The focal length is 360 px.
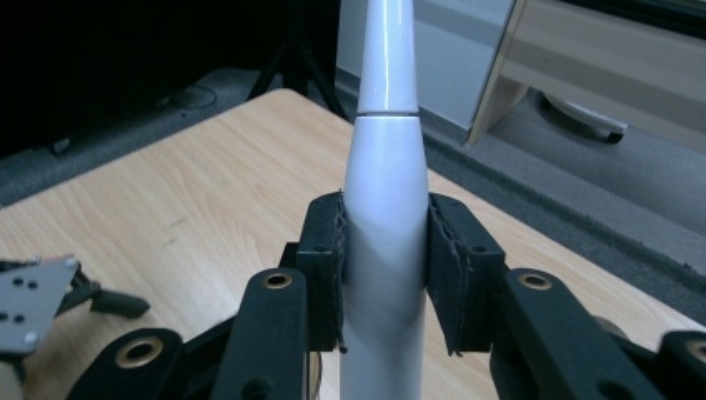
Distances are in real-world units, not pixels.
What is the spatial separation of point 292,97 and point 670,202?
1.501 m

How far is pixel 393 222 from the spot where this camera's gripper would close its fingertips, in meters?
0.023

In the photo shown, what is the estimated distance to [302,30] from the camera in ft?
4.580

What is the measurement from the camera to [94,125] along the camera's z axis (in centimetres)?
132.9

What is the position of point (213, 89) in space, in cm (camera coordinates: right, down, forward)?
(-65.7, -52.4, 171.3)

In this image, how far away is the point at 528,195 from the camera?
53.13 inches

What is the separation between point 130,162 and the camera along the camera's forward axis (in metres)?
0.461

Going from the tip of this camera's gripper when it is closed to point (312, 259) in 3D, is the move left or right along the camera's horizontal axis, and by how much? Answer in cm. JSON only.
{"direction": "left", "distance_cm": 1.7}

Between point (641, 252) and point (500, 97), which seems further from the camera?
point (500, 97)

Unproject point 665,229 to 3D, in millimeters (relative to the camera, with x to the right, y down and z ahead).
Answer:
(1090, 103, 1251)

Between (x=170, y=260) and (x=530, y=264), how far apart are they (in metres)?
0.376

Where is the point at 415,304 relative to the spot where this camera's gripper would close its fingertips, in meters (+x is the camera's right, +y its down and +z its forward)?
(0.008, 0.021, -0.017)

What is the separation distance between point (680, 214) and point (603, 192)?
0.260m

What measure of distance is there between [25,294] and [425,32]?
4.674ft

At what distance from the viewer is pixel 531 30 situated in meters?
1.146

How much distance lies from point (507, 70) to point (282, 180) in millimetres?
1107

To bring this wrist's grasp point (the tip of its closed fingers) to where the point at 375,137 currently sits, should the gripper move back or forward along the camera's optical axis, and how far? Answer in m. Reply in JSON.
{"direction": "back", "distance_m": 0.022}

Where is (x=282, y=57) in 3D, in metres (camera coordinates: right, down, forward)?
(-0.284, -0.575, 1.463)

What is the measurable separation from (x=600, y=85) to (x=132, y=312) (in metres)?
1.326

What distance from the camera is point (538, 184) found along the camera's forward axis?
4.495 ft

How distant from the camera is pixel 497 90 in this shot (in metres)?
1.370

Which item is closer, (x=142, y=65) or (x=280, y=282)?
(x=280, y=282)

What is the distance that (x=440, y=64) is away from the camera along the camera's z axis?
139.4 centimetres

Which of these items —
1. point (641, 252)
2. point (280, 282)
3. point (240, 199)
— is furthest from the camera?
point (641, 252)

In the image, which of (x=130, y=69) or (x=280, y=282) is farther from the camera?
(x=130, y=69)

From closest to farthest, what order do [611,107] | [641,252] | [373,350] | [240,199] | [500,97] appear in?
[373,350], [240,199], [611,107], [641,252], [500,97]

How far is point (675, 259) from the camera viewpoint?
1.164 m
